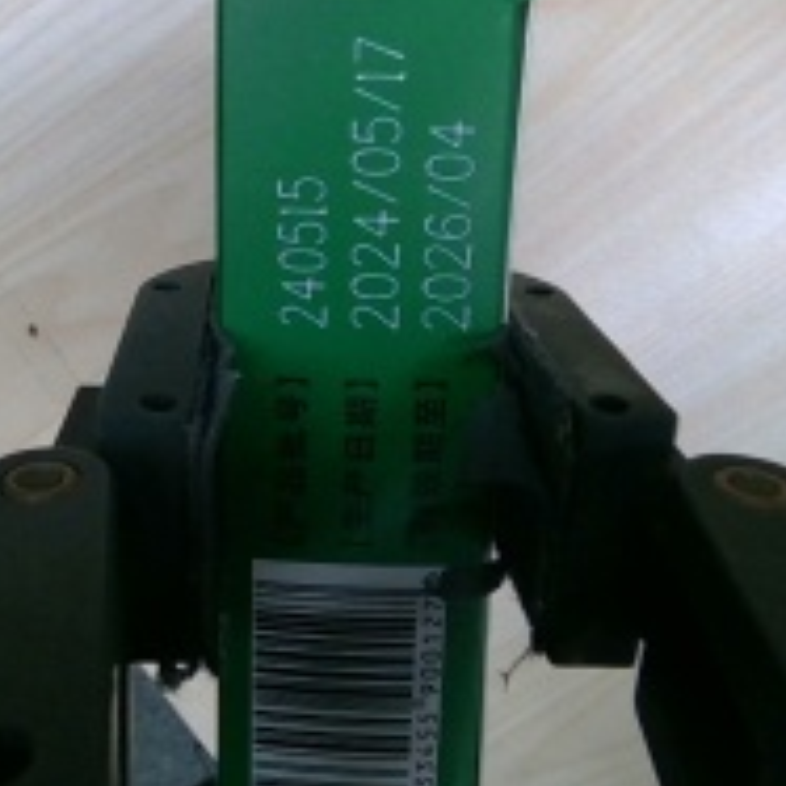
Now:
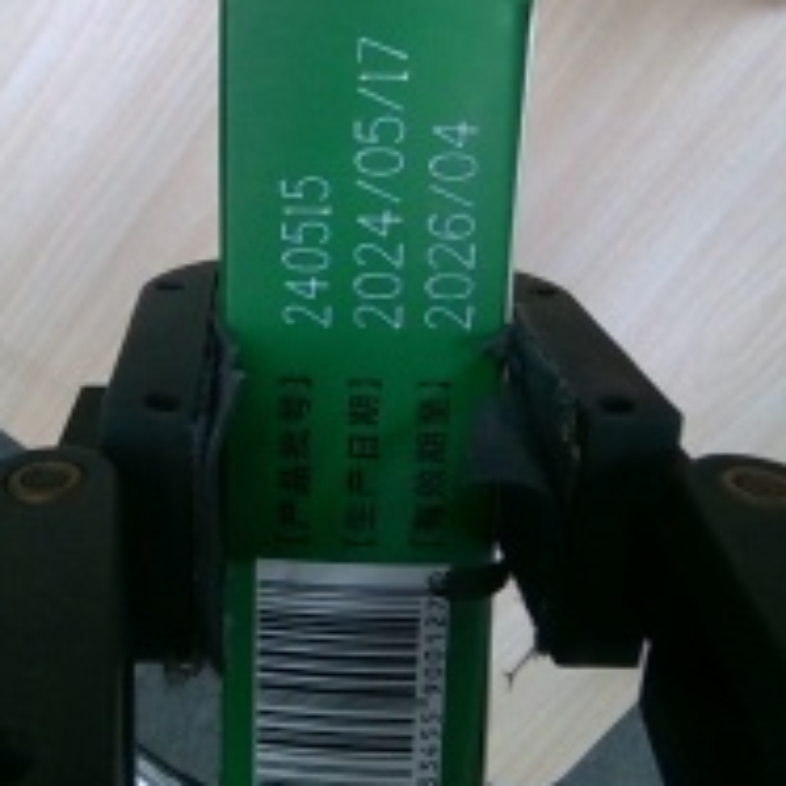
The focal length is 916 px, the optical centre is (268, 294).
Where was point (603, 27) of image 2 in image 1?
out of view
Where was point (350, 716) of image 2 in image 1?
moved
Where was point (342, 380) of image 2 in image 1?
moved
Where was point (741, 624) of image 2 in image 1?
on the gripper
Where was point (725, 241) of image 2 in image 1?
out of view
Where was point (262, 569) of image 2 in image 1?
moved
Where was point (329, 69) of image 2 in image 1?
moved
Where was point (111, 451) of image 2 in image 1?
on the gripper
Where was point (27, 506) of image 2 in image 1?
on the gripper
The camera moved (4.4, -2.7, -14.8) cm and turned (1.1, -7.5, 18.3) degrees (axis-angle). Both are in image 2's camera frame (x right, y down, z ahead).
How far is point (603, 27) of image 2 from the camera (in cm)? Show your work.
In image 1: out of view, so can't triangulate
Estimated depth: about 33.6 cm
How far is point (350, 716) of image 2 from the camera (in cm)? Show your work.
In image 1: it moved, so can't triangulate
Estimated depth: about 9.6 cm
